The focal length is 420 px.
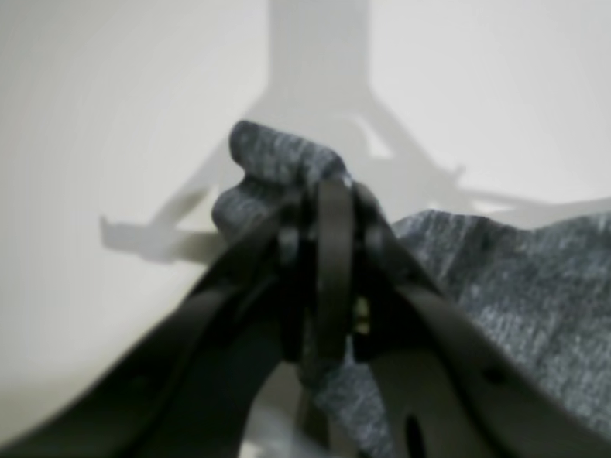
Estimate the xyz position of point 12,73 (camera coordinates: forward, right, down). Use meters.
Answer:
(0.188, -0.125, -0.067)

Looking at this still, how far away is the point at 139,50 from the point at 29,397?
0.164 m

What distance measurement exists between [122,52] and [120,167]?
0.146 feet

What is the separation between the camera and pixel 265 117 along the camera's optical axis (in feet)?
0.502

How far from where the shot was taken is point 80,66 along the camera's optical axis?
17.6cm

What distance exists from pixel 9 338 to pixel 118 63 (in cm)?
13.6

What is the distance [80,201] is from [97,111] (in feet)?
0.125

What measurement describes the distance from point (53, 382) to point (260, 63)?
16.7 centimetres

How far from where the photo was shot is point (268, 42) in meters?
0.152

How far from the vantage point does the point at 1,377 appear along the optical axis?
0.203 m

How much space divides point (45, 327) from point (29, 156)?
0.076 meters

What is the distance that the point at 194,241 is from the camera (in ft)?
0.538

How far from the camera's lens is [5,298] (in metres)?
0.199

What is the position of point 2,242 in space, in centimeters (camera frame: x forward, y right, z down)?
(19.7, -13.7, 0.6)

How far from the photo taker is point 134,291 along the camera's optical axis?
175 millimetres

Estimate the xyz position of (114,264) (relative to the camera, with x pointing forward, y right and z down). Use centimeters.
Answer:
(17.8, -7.9, 1.5)

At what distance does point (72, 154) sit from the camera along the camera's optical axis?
0.181 metres

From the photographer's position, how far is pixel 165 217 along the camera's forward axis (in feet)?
0.550
